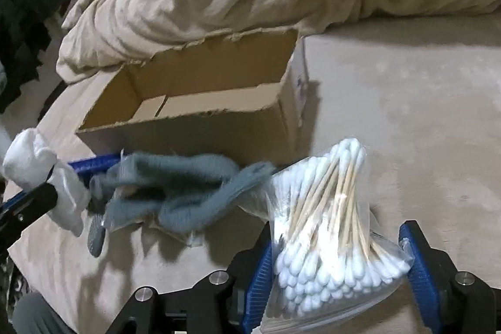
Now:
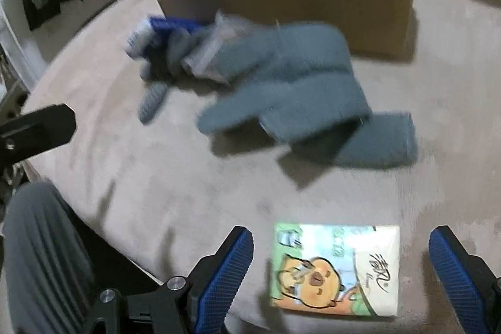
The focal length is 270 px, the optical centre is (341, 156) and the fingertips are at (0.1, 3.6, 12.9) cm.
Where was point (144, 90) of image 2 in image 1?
[89, 220]
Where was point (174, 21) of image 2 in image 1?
[91, 163]
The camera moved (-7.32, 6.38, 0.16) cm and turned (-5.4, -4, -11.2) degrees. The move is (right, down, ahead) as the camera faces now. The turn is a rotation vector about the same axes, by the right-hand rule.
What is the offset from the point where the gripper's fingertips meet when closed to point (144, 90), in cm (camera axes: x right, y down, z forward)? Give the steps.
Same point in image 1: (89, 220)
Lens distortion: too large to triangulate
Estimated depth ≈ 21.6 cm
Right of the camera ≈ -20.0 cm
Down from the camera ≈ -6.8 cm
Offset = (right, down, depth) - fingertips = (-20.0, -6.8, 21.6) - (0.1, 3.6, 12.9) = (-20.1, -10.4, 8.7) cm
Between the fingers? no
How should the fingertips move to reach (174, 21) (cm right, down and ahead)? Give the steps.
Same point in image 1: (91, 163)
Lens distortion: too large to triangulate
Estimated depth ≈ 18.4 cm
Right of the camera ≈ -14.8 cm
Down from the camera ≈ -12.0 cm
Offset = (right, down, depth) - fingertips = (-14.8, -12.0, 18.4) - (0.1, 3.6, 12.9) = (-14.9, -15.6, 5.5) cm
Between the fingers? no
